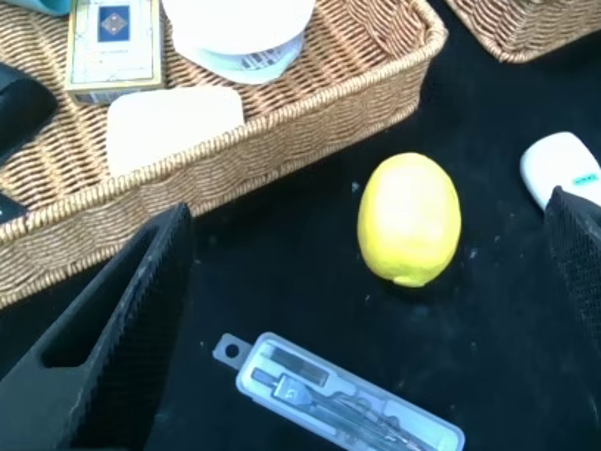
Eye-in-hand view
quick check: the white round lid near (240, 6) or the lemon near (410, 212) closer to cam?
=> That's the lemon.
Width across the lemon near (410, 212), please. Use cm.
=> Somewhere near 5.8 centimetres.
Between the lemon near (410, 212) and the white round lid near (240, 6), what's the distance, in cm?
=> I'd say 19.3 centimetres.
